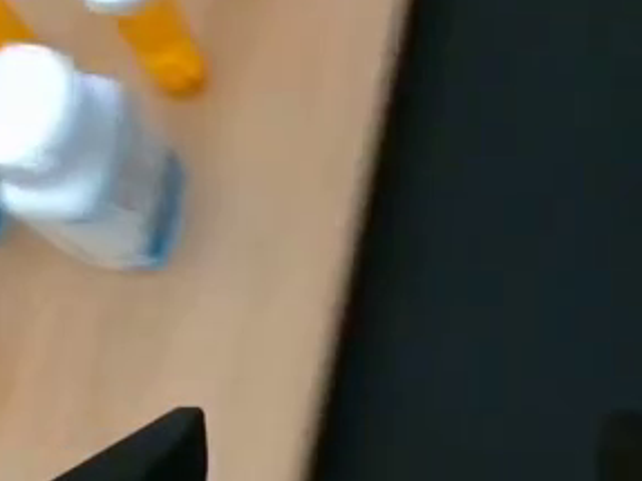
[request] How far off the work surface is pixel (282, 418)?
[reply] 0.0 cm
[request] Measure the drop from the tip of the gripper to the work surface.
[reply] 13.9 cm
